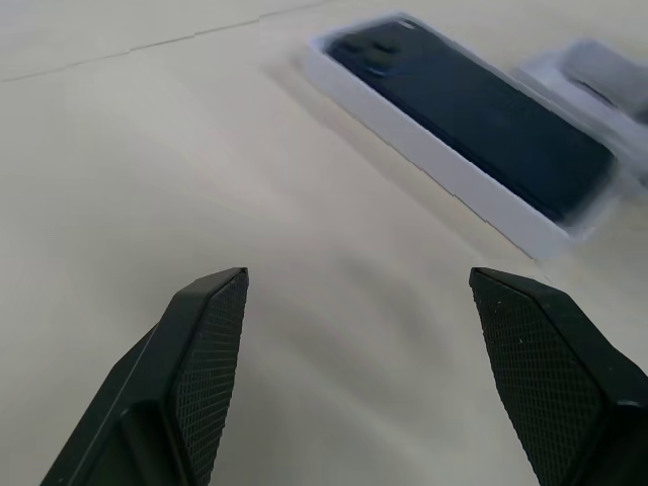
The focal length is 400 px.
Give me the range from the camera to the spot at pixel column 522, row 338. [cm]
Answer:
7.7 centimeters.
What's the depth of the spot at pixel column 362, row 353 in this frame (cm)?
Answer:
13.6 centimeters.
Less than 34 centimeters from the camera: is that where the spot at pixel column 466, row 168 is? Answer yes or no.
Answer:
Yes.
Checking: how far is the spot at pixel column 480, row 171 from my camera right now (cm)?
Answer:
18.3 centimeters.
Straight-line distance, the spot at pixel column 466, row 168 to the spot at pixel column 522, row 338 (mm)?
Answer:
125 millimeters.
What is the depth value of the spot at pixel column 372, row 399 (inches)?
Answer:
5.0 inches.
